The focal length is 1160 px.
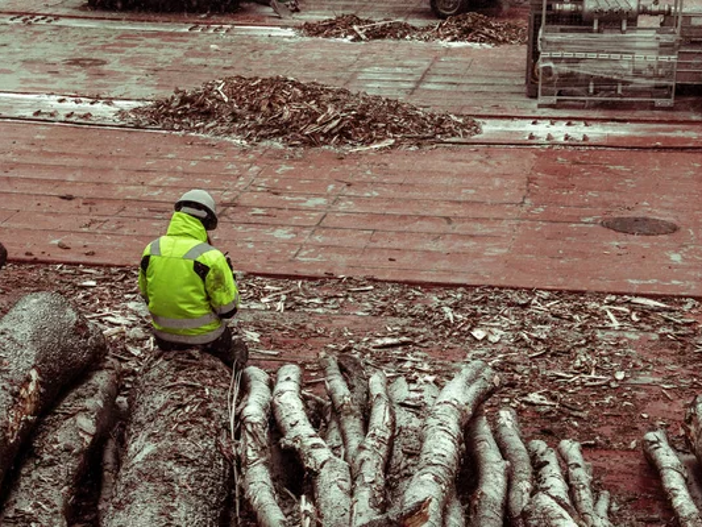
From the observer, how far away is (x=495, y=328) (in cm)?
1036

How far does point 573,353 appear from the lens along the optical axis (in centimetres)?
984

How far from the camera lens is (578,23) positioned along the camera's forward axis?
57.5 ft

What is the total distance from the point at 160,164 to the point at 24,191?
185 cm

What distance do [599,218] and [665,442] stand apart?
207 inches

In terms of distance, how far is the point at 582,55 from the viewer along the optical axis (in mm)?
17218

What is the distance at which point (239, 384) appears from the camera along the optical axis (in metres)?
8.48

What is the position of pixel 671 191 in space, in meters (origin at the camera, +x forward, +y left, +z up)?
(13.88, -3.83, 0.86)

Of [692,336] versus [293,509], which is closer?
[293,509]

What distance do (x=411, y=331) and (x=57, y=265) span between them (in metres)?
3.86

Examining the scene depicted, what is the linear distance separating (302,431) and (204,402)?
0.70 meters

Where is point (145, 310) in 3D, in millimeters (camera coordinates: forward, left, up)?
(10656, 1896, -431)

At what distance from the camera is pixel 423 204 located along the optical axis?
1354 cm

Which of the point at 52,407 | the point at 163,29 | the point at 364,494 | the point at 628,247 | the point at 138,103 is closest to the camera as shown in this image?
the point at 364,494

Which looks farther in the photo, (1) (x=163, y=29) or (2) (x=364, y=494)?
(1) (x=163, y=29)

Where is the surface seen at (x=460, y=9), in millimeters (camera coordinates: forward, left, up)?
(23598, -2228, 5169)

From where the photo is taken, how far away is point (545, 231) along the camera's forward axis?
12675 mm

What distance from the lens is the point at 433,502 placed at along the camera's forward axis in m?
6.50

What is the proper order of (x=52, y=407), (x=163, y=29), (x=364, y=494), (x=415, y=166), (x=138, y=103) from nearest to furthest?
(x=364, y=494), (x=52, y=407), (x=415, y=166), (x=138, y=103), (x=163, y=29)

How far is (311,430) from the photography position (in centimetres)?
767

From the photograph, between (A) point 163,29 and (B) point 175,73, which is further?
(A) point 163,29

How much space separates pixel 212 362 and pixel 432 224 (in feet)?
17.0

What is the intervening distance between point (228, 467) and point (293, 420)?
611mm
